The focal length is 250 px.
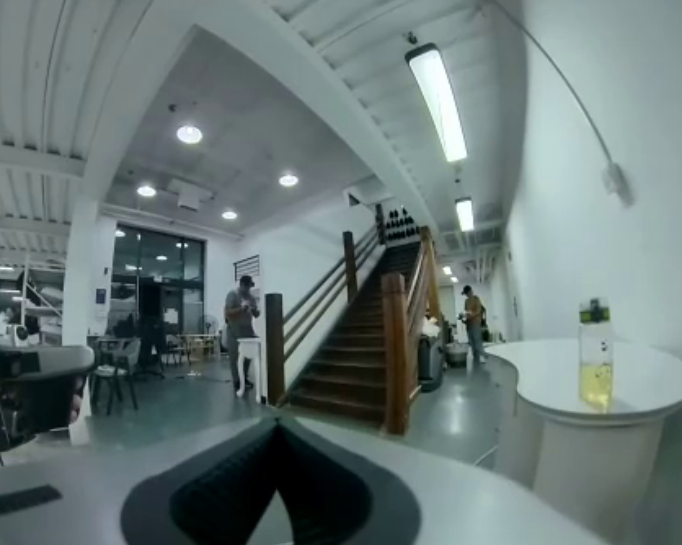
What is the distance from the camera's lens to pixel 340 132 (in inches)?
74.19

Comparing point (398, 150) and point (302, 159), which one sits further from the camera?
point (302, 159)

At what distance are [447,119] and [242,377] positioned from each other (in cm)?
346.9

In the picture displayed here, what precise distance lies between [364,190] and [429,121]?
19.375 ft

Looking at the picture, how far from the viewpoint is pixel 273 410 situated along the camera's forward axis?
2406mm

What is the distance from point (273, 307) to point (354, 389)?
50.36 inches

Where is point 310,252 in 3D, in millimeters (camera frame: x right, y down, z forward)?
(-456, -318, 3793)

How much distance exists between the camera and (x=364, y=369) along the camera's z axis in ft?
9.004

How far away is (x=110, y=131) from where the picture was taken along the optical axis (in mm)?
1219

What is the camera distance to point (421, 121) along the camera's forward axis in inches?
83.62

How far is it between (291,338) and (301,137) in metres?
4.735

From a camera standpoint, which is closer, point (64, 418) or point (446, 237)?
point (64, 418)

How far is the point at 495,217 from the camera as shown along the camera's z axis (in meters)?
4.079

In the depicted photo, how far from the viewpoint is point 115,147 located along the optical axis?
1385 mm

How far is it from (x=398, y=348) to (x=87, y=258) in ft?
10.545

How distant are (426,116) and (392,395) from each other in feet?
7.808

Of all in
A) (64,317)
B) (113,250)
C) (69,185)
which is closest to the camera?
(64,317)

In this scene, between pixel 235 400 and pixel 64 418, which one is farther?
pixel 235 400

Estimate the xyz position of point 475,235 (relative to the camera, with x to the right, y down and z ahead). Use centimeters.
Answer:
(264.9, -73.2, 479.3)

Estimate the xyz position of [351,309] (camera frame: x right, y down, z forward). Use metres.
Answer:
(0.193, 0.630, 4.286)

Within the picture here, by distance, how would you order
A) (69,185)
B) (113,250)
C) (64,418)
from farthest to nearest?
(113,250) > (69,185) > (64,418)

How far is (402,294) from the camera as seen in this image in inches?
78.35

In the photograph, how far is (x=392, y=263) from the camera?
5832 millimetres
